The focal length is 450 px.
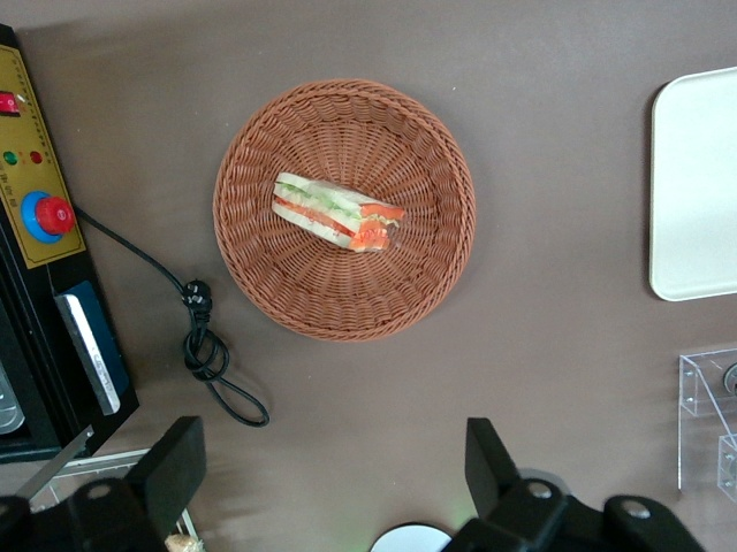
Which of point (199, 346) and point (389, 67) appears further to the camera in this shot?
point (199, 346)

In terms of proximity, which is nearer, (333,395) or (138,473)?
(138,473)

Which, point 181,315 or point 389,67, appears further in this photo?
point 181,315

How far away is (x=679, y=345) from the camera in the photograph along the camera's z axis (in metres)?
0.58

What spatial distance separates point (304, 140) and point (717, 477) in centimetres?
73.6

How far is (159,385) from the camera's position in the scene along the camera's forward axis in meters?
0.62

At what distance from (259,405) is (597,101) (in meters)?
0.57

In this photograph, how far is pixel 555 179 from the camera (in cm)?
52.9

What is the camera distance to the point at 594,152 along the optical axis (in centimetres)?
51.9

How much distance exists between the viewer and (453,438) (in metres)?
0.64

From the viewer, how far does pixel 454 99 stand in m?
0.51

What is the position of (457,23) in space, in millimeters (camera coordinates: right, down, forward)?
(94, -283, 486)

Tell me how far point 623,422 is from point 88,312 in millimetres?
716

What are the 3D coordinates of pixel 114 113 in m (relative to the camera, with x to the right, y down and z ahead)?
(-0.303, -0.199, 0.523)

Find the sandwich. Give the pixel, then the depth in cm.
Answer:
(337, 213), 44.0 cm

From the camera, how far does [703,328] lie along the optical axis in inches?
22.68

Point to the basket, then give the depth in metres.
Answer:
(259, 276), 0.539 metres

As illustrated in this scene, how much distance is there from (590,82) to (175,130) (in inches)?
18.92

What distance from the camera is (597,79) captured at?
49.7cm
